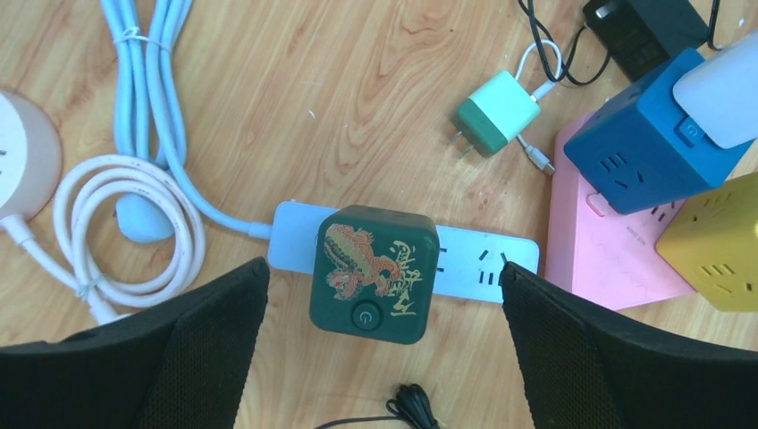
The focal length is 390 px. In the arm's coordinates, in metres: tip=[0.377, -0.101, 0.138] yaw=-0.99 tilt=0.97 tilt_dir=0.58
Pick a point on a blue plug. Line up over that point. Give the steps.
Blue plug: pixel (146, 227)
Going straight down, the gripper lands at: (384, 265)
Error right in the image ≈ -0.151 m
Error up in the image ≈ 0.020 m
Image right, in the arm's axes = (cos(yaw), sin(yaw)) = (cos(-0.99), sin(-0.99)) = (0.549, -0.836)
Image up, in the arm's axes = (-sin(yaw), cos(yaw)) = (0.836, 0.549)
Move = error right · image right + error up · image up = -0.151 · (0.549, -0.836) + 0.020 · (0.836, 0.549) = (-0.066, 0.137) m
Goal = tip + move = (0.377, -0.101) + (-0.066, 0.137) = (0.311, 0.036) m
Distance to move = √((-0.066)² + 0.137²) = 0.152 m
Already lined up (within 0.02 m)? 0.152 ≥ 0.02, so no
